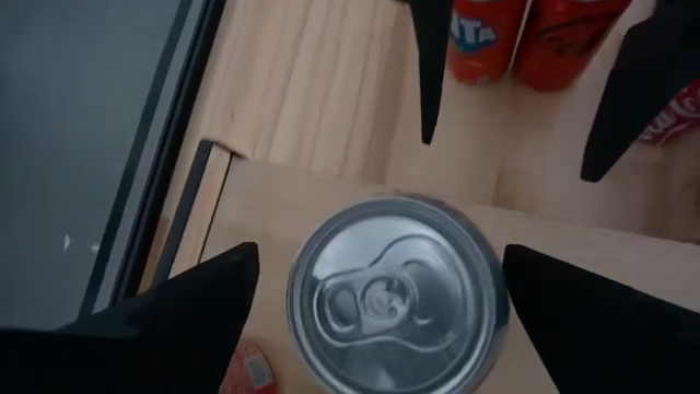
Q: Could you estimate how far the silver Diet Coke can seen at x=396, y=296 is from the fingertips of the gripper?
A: 1.9 centimetres
